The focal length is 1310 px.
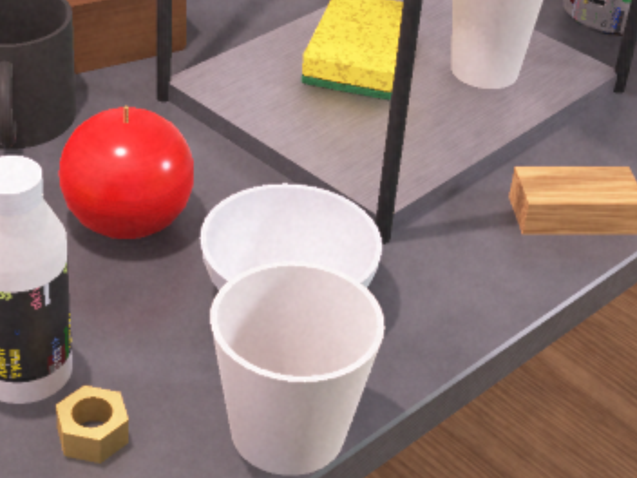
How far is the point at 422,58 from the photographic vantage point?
93.3cm

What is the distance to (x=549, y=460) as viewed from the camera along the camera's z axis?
4.864 ft

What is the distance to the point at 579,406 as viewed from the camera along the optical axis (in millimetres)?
1551

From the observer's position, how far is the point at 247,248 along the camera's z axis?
0.761 metres

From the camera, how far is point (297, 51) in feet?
3.047

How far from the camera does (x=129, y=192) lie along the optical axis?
28.76 inches

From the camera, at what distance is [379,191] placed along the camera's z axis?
2.650ft

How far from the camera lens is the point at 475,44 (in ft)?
2.904

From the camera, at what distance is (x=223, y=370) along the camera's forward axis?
2.029 feet
